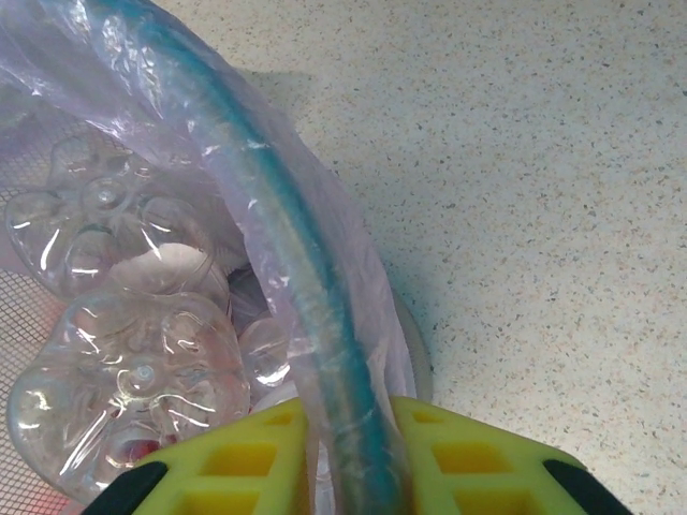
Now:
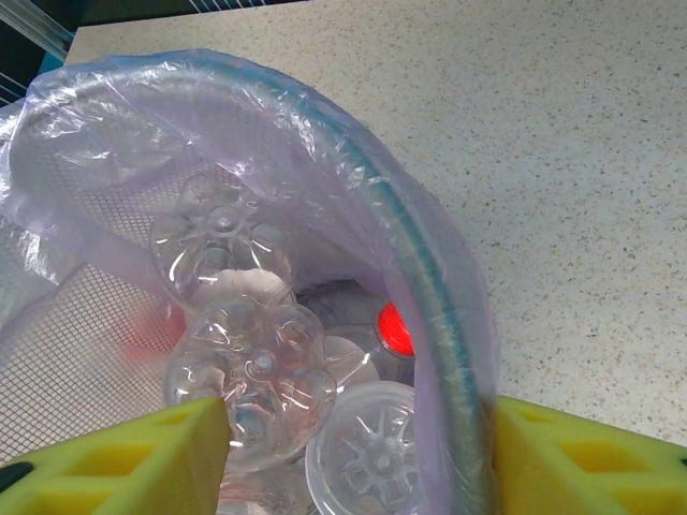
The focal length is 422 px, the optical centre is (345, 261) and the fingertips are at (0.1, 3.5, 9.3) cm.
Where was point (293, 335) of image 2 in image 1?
[186, 332]
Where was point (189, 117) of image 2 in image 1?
[20, 56]
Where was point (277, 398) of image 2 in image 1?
[165, 417]
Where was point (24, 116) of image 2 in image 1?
out of view
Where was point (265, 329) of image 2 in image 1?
[147, 330]
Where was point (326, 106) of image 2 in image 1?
[181, 38]
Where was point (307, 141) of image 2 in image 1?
[149, 84]
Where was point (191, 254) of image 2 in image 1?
[63, 240]
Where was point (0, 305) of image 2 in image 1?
out of view
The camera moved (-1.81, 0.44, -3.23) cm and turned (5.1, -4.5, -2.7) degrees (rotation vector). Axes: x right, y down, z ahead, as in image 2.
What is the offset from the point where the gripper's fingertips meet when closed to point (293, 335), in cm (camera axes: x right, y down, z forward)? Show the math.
Same point in image 1: (186, 332)
Lens distortion: small
Corrected for the turn = (186, 332) rotated by (-5.1, 4.5, 2.7) degrees = (216, 362)
Parallax in x = 216 − 293 = -77 px
Pixels from centre = 216 − 345 = -129 px
Depth = (focal length × move right − pixels from centre × move ahead) / parallax = (422 × (-1.81) − (-129) × (-3.23)) / (-77) = (-763.82 − 416.67) / (-77) = -1180.49 / (-77) = 15.3 cm
Right of the camera = (x − centre x) × depth / focal length = (293 − 345) × 15.3 / 422 = -1.9 cm
Down from the camera = (y − centre y) × depth / focal length = (335 − 261) × 15.3 / 422 = 2.7 cm
Offset = (right, down, depth) − fingertips = (-1.9, 2.7, 15.3) − (0.1, 3.5, 9.3) = (-2.0, -0.8, 6.0) cm
Would closing now pinch that exact spot? no
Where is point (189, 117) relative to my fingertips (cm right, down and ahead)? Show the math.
Same point in image 1: (20, 56)
Lens distortion: small
Corrected for the turn = (20, 56) rotated by (-5.1, 4.5, 2.7) degrees = (89, 97)
Parallax in x = 89 − 189 = -100 px
Pixels from centre = 89 − 345 = -256 px
Depth = (focal length × move right − pixels from centre × move ahead) / parallax = (422 × (-1.81) − (-256) × (-3.23)) / (-100) = (-763.82 − 826.88) / (-100) = -1590.7 / (-100) = 15.9 cm
Right of the camera = (x − centre x) × depth / focal length = (189 − 345) × 15.9 / 422 = -5.9 cm
Down from the camera = (y − centre y) × depth / focal length = (117 − 261) × 15.9 / 422 = -5.4 cm
Offset = (right, down, depth) − fingertips = (-5.9, -5.4, 15.9) − (0.1, 3.5, 9.3) = (-6.0, -8.9, 6.6) cm
Would closing now pinch that exact spot? no
